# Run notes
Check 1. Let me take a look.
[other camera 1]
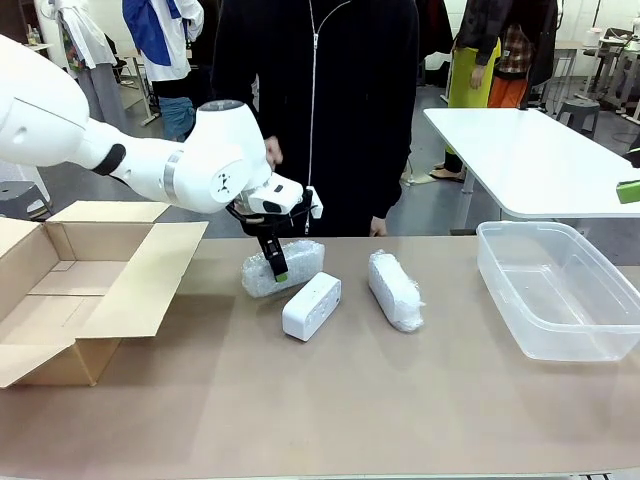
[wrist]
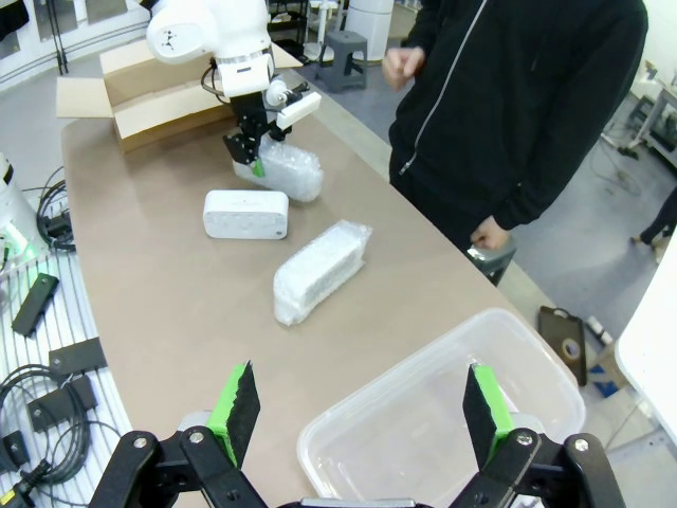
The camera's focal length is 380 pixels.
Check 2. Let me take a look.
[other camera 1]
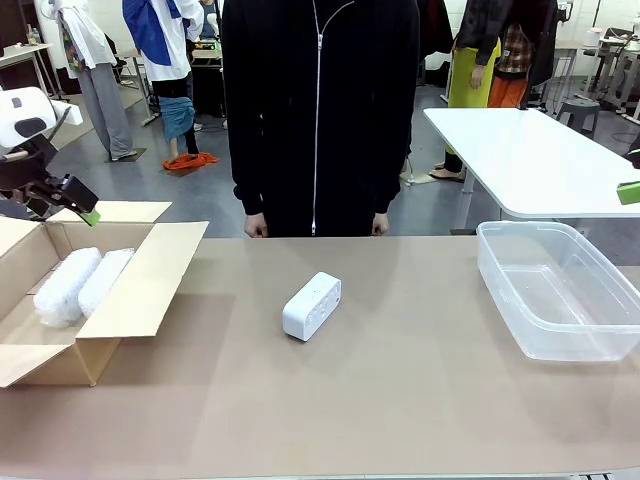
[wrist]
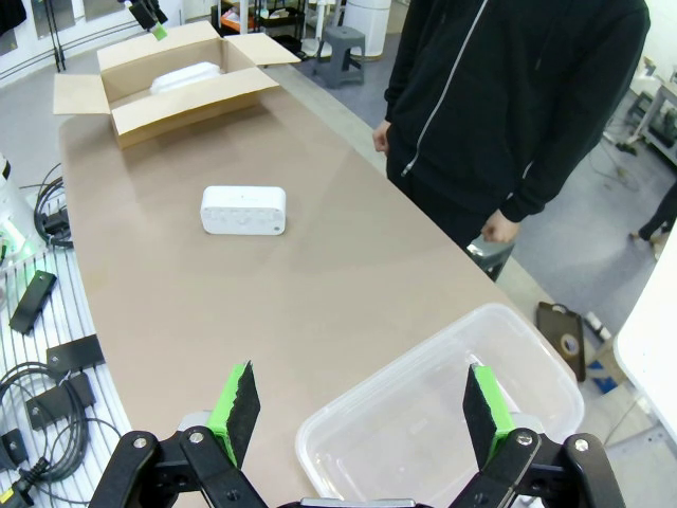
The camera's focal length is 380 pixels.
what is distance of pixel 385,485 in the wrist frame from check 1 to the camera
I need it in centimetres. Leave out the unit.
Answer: 42.2
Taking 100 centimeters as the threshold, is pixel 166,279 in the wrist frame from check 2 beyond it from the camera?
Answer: No.
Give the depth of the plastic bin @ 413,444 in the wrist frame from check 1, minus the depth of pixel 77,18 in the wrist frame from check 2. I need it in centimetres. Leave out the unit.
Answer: -220.5
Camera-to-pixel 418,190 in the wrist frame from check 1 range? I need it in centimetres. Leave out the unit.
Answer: 85.8
